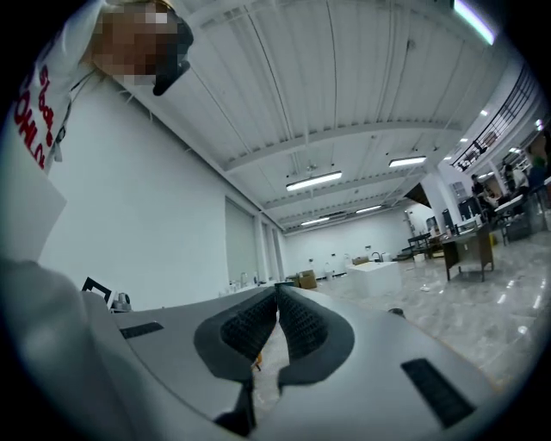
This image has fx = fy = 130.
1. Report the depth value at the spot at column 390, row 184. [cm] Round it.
368 centimetres
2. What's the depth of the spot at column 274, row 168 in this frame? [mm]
2504 millimetres
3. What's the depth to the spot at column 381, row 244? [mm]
4700 millimetres
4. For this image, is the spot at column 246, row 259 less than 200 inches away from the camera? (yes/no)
Yes
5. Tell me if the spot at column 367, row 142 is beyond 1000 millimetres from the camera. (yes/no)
Yes
